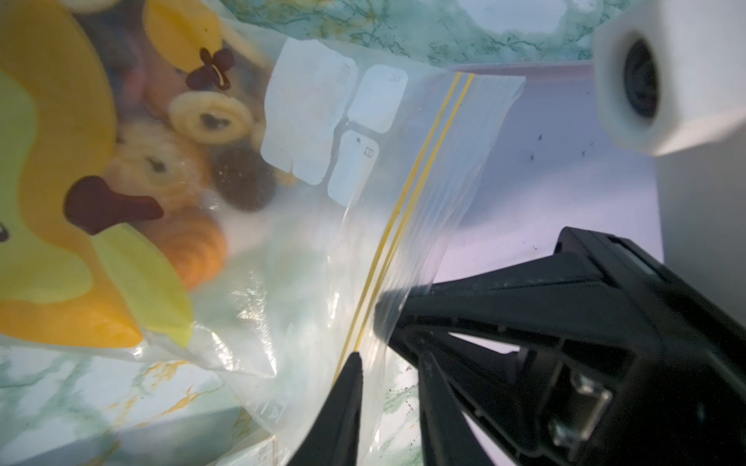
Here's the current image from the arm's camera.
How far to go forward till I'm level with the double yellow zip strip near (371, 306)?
0.7 in
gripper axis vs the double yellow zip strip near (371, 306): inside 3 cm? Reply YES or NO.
YES
